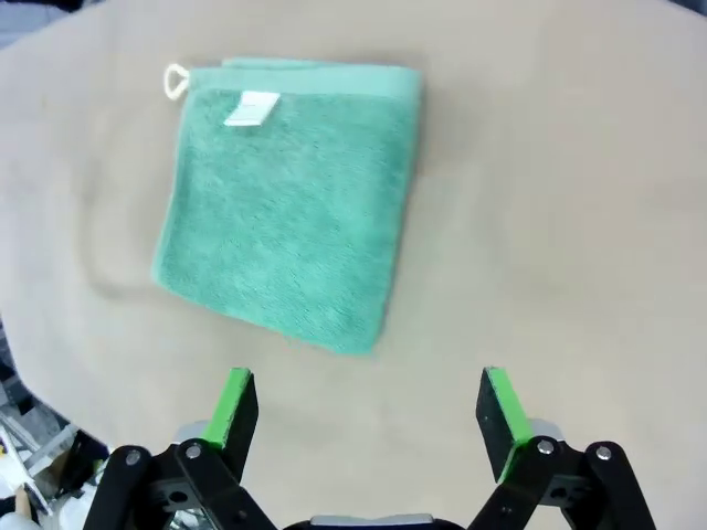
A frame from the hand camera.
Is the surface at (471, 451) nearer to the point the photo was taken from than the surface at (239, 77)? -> Nope.
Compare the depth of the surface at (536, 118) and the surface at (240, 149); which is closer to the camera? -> The surface at (536, 118).
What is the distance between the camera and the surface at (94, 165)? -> Approx. 33.4 centimeters.
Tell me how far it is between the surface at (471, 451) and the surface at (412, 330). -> Approx. 12.4 centimeters.
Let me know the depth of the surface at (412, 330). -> Approx. 28.8 centimeters.
